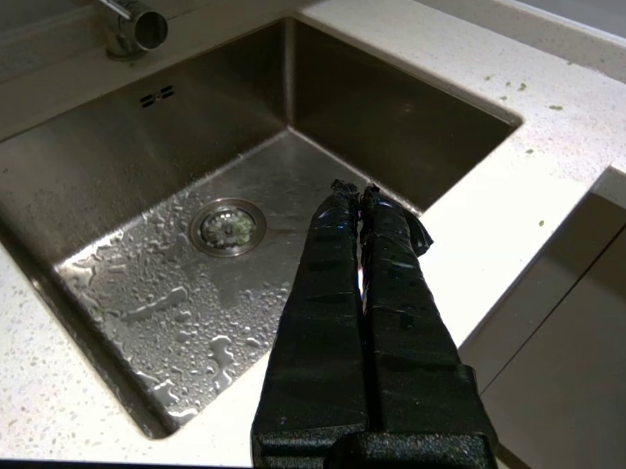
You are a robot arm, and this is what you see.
### In this image, which is closer: the sink at (76, 151) or pixel (407, 9)?
Of the sink at (76, 151) and pixel (407, 9), nearest the camera position is the sink at (76, 151).

### In this image, which is closer: pixel (29, 48) or pixel (58, 361)?
Of pixel (29, 48) and pixel (58, 361), nearest the camera position is pixel (58, 361).

### In this image, which is closer: pixel (320, 166) or pixel (614, 63)?
Of pixel (320, 166) and pixel (614, 63), nearest the camera position is pixel (614, 63).

### How far is pixel (204, 368) from me, looking through this camera?
Looking through the camera, pixel (204, 368) is about 53.6 centimetres away.

### What is the distance between the camera and pixel (115, 288)?
From the viewpoint of this photo, pixel (115, 288) is 60.0 centimetres away.

